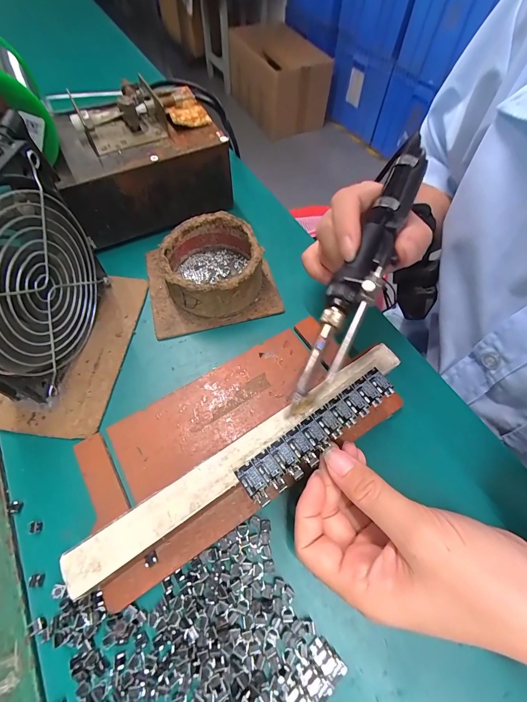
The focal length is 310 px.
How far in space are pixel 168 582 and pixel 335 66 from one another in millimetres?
2366

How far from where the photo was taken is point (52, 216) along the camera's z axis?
20.0 centimetres

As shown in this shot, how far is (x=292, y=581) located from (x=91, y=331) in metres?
0.230

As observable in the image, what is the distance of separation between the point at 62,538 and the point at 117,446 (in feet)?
0.192

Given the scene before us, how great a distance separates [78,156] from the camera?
0.261m

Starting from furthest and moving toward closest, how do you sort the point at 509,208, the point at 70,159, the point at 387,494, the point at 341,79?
the point at 341,79 > the point at 70,159 > the point at 509,208 > the point at 387,494

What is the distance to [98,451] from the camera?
0.211 m

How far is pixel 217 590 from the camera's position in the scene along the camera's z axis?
176 millimetres

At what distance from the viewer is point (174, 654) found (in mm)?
163

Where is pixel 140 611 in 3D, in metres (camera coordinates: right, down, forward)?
(-0.068, 0.142, 0.172)

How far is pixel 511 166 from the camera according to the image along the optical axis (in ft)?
0.655

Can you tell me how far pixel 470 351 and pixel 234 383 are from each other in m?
0.184

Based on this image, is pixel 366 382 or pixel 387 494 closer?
pixel 387 494

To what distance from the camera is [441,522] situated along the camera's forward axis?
0.454ft

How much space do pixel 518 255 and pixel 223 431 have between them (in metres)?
0.230

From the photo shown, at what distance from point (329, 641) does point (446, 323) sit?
232 millimetres

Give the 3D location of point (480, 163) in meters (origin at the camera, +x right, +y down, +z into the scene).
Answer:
(0.149, -0.129, 0.216)

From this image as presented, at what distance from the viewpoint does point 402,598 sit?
0.136 m

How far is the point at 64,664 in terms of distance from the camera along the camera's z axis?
161mm

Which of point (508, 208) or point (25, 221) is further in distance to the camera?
point (508, 208)

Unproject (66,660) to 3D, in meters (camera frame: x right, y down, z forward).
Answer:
(-0.102, 0.160, 0.162)

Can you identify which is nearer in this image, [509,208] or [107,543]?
[107,543]

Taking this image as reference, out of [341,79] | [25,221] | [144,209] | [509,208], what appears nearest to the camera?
[25,221]
